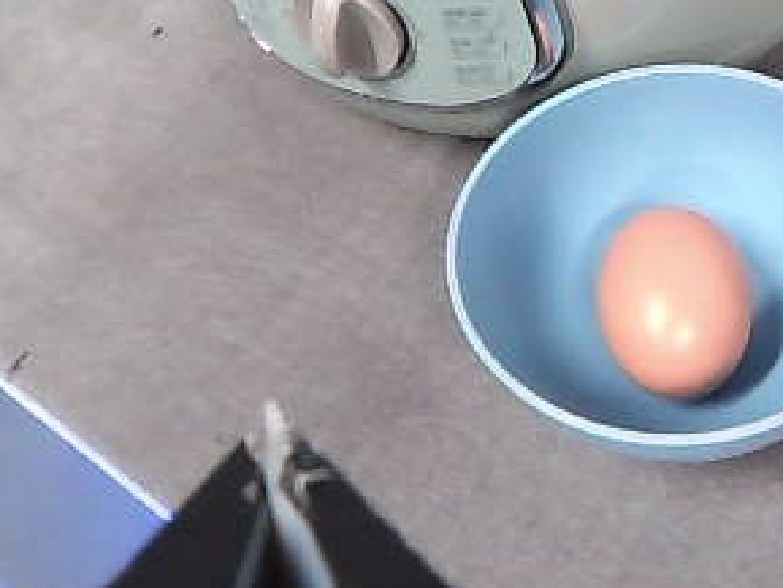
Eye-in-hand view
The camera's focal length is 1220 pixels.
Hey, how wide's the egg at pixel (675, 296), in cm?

Approx. 4.3 cm

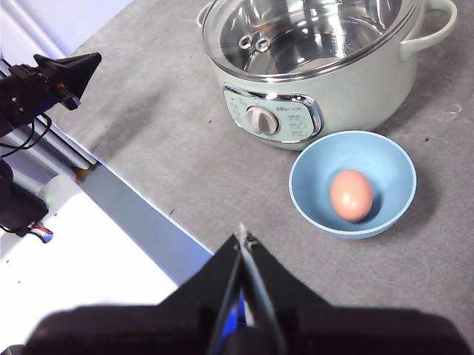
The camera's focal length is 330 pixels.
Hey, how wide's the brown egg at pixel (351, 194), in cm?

Approx. 4.3 cm

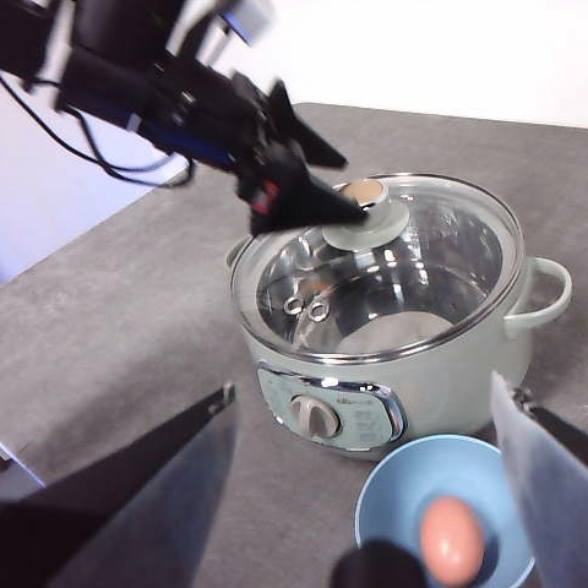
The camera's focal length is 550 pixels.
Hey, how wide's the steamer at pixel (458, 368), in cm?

Approx. 23.9 cm

